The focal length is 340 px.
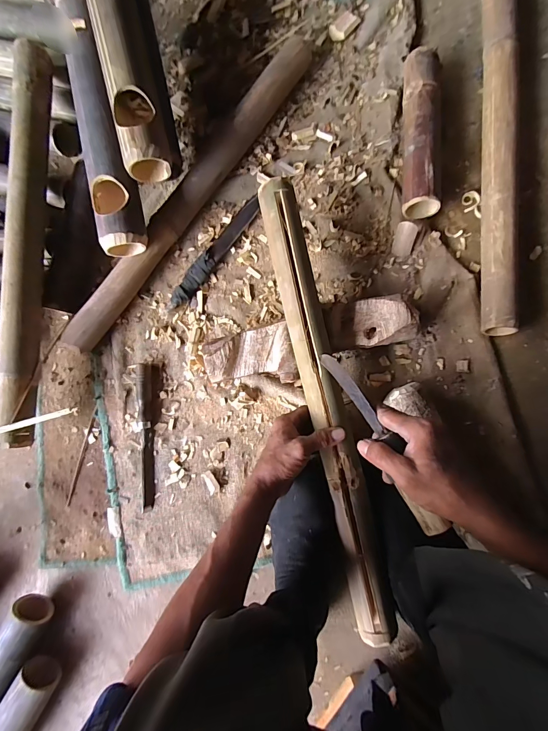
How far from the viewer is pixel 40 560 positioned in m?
0.581

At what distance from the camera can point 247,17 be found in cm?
64.3

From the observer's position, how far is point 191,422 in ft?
1.916

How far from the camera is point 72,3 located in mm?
514

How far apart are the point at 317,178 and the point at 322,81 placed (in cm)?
18.3

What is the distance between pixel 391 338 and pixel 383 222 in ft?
0.690

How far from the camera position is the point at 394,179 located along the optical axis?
0.574 metres

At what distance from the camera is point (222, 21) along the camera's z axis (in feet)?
2.138

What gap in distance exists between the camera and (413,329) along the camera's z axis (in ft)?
1.671

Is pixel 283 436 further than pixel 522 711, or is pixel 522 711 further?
pixel 283 436

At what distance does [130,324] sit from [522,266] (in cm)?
66.2

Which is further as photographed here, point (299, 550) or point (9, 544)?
point (9, 544)

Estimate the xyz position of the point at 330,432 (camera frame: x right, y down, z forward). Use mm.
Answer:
(77, 92, 468)

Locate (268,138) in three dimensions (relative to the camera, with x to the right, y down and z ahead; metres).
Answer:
(-0.010, -0.408, 0.618)

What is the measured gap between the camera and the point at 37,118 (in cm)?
57.3

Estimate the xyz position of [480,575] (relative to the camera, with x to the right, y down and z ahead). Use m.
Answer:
(0.170, 0.173, 0.283)

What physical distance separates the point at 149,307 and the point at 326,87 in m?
0.506

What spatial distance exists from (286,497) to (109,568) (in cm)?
33.0

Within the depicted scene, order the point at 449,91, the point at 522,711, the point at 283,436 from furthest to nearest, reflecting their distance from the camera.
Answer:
the point at 449,91 > the point at 283,436 > the point at 522,711

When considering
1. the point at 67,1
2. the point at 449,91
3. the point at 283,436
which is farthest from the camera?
the point at 449,91

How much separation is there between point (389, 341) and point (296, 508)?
280mm

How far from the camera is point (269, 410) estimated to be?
570 mm
